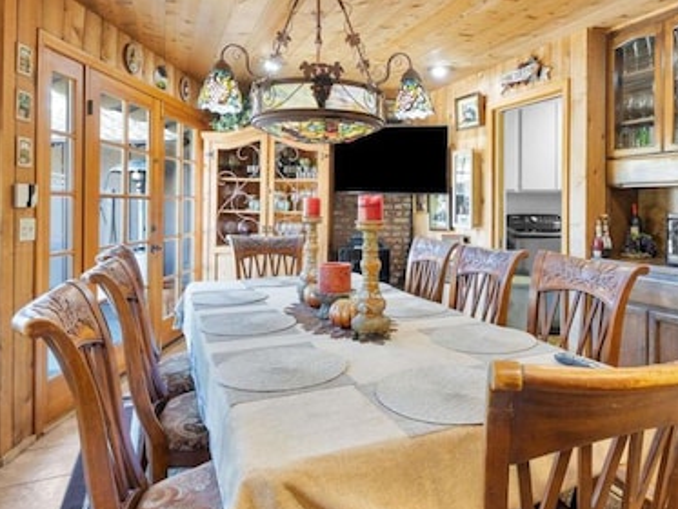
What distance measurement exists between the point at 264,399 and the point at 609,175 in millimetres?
2794

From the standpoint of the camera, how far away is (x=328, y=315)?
2048mm

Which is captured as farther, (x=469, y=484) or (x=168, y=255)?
(x=168, y=255)

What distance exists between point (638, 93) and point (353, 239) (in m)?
3.19

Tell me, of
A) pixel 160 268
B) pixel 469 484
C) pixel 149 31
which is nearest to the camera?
pixel 469 484

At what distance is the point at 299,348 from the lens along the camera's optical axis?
1659 mm

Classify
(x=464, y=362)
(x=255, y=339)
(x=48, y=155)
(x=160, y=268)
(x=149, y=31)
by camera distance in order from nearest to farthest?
(x=464, y=362) → (x=255, y=339) → (x=48, y=155) → (x=149, y=31) → (x=160, y=268)

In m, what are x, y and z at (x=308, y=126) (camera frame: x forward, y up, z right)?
(1.98, 0.51, -0.11)

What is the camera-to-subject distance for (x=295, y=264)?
12.0 ft

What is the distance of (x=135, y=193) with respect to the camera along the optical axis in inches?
152

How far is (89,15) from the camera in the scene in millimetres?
3090

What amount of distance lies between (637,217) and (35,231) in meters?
3.50

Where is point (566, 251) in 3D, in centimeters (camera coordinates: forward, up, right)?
(328, 2, 154)

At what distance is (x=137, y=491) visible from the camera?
137 cm

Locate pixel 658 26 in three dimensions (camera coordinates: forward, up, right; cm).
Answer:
(270, 135, 189)

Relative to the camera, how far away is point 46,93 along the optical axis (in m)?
2.74

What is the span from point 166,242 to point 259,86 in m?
2.69

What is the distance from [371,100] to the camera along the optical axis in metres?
1.93

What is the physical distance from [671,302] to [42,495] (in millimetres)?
3048

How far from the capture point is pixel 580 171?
3.13 m

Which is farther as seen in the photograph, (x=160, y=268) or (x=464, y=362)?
(x=160, y=268)

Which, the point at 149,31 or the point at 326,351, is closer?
the point at 326,351

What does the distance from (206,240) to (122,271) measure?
3.11 meters
